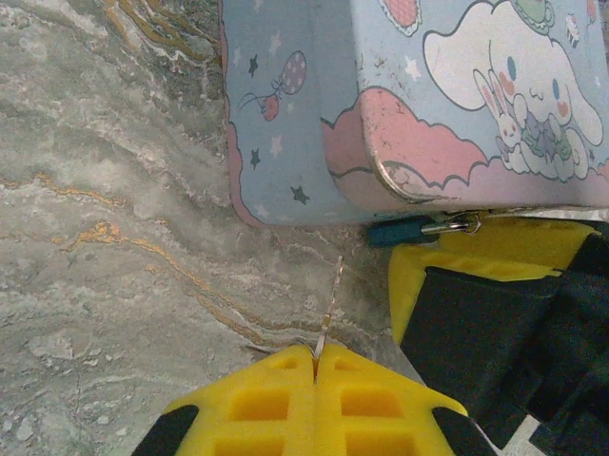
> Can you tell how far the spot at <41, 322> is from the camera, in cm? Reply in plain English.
Looks like 10.2 centimeters.
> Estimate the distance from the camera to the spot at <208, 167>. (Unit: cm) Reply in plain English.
Close to 13.6 centimeters.
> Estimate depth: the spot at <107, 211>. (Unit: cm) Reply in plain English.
About 11.5 centimeters from the camera.
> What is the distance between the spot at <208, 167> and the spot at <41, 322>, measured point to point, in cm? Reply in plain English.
Straight line: 7.0 centimeters.
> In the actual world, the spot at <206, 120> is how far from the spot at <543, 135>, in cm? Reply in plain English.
Best guess: 11.9 centimeters.
